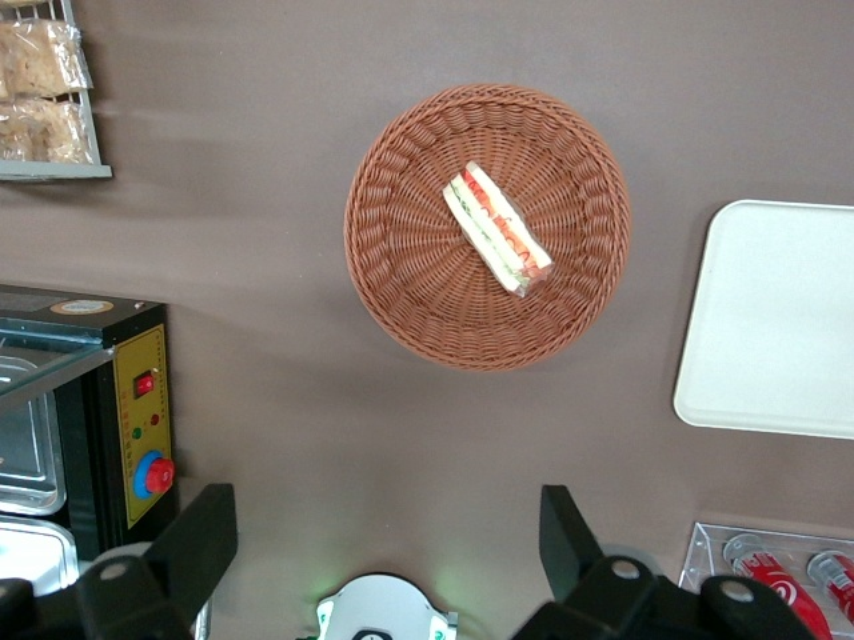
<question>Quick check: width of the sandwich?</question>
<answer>That'd be about 0.051 m.</answer>
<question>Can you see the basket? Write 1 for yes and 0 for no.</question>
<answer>1</answer>
